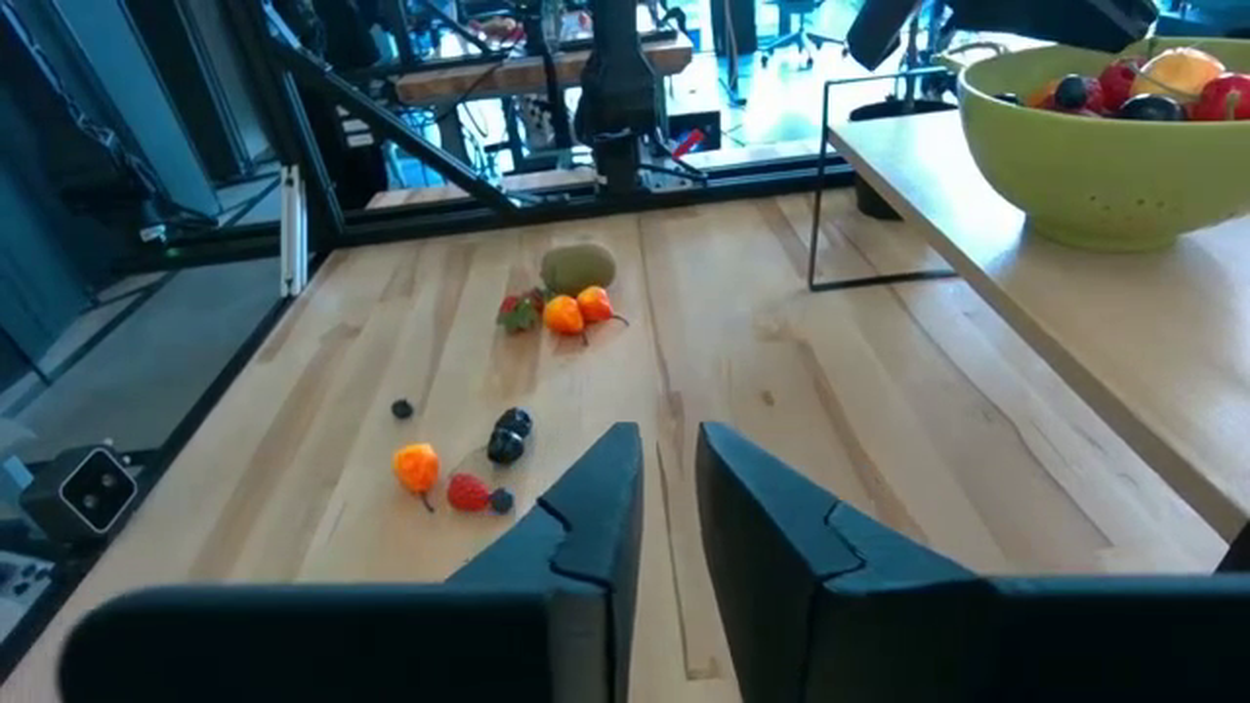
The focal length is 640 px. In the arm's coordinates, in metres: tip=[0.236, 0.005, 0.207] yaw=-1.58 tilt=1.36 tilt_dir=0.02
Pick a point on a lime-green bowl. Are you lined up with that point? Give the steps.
Lime-green bowl: at (1122, 184)
Where the gripper would land if lowered straight down: below the image
Gap right in the image ≈ 0.183 m
Gap up in the image ≈ 0.161 m
Image right, in the arm's axes = (cos(yaw), sin(yaw)) = (cos(-1.58), sin(-1.58)) = (-0.009, -1.000)
Image up, in the arm's axes = (-sin(yaw), cos(yaw)) = (1.000, -0.009)
Move = gap right × image right + gap up × image up = 0.183 × (-0.009, -1.000) + 0.161 × (1.000, -0.009) = (0.159, -0.184) m
Goal = tip + move = (0.236, 0.005) + (0.159, -0.184) = (0.395, -0.179) m
Distance to move = √(0.159² + (-0.184)²) = 0.243 m
Lined up (within 0.02 m)? 0.243 ≥ 0.02, so no
